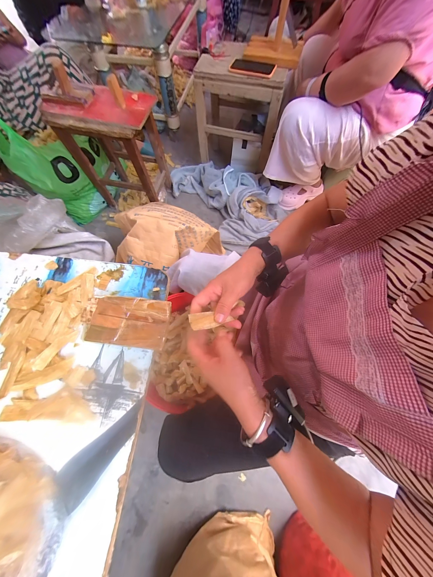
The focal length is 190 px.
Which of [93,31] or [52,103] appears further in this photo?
[93,31]

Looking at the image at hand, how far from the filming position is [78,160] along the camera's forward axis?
828 mm

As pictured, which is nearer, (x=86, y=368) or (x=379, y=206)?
(x=379, y=206)

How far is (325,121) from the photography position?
67.4 centimetres

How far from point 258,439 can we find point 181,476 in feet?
0.784

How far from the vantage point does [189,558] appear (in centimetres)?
53.6

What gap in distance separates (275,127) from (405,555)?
1.168m

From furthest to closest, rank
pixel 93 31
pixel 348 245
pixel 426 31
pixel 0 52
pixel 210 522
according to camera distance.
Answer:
1. pixel 0 52
2. pixel 93 31
3. pixel 210 522
4. pixel 426 31
5. pixel 348 245

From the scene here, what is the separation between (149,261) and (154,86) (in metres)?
1.352

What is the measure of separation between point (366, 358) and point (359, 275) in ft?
0.302

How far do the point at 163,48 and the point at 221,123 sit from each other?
48.8cm

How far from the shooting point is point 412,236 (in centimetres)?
18.5

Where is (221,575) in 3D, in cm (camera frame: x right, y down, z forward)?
(1.2, 69.3, 46.3)

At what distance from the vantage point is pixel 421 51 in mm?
524

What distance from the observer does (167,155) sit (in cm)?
117.2

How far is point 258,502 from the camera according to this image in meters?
0.683

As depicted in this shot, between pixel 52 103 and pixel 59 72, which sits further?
pixel 52 103

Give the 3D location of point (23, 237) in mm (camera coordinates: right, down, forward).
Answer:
(-648, -172, 646)

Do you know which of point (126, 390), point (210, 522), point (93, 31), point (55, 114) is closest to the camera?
point (126, 390)

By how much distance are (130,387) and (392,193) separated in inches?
17.00

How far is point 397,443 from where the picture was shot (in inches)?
6.45

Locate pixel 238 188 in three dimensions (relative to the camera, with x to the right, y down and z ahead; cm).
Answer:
(11.0, -49.1, 93.9)

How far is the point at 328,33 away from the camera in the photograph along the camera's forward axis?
780mm
